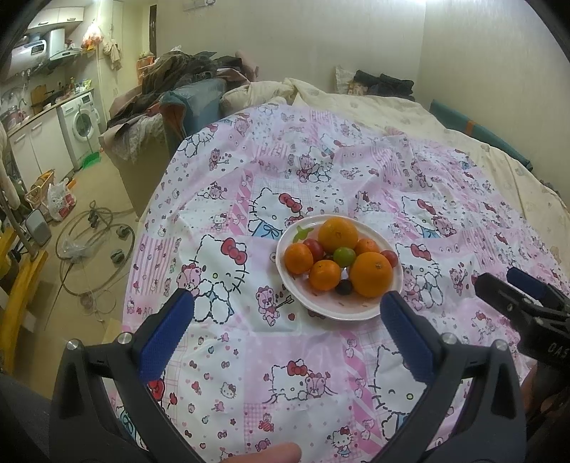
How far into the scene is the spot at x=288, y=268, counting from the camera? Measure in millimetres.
about 296 mm
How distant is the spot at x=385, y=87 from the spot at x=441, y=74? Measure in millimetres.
about 536 mm
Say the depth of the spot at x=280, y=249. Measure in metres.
about 0.32 m
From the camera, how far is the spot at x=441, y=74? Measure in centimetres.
about 105 cm
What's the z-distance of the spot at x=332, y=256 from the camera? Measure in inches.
about 13 in
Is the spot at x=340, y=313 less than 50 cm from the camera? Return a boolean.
true
